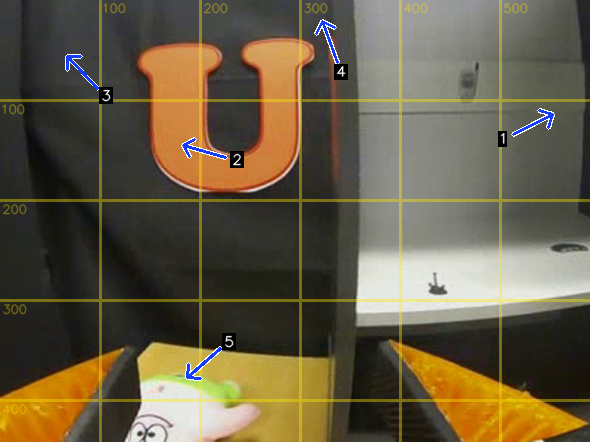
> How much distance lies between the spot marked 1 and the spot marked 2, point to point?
0.595 metres
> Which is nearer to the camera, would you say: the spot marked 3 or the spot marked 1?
the spot marked 1
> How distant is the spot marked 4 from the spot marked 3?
0.487 metres
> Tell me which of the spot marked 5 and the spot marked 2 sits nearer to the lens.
the spot marked 5
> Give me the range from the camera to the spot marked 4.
0.731 metres
